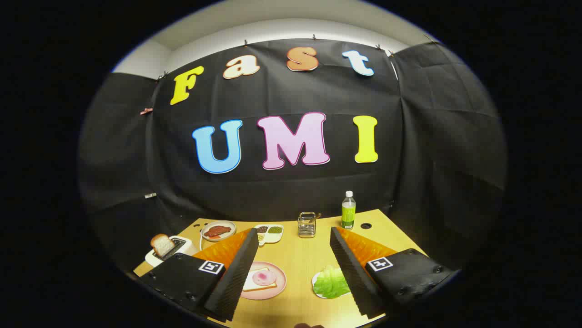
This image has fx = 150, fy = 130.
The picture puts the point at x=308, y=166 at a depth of 801 millimeters.
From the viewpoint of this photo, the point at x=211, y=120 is 738 millimeters away.
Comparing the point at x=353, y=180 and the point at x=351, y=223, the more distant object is the point at x=353, y=180.
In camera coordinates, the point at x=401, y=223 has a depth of 817 millimeters.
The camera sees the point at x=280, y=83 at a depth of 704 millimeters.
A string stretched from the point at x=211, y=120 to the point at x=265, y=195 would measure 600 millimeters.
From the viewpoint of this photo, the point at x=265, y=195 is 828 millimeters away.
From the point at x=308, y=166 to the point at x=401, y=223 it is 840 millimeters.
